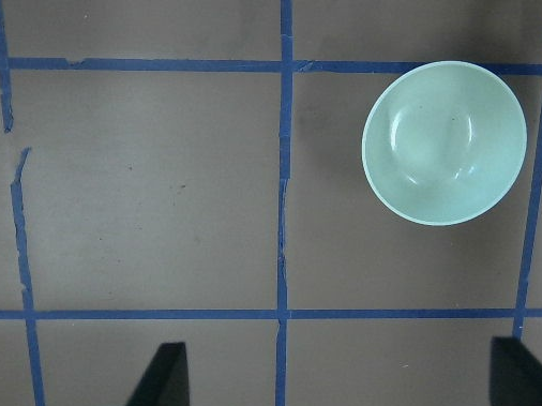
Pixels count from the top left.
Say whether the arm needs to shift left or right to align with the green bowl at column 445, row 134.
right
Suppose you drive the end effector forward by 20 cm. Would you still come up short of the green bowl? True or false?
true
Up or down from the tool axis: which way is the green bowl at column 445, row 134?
up
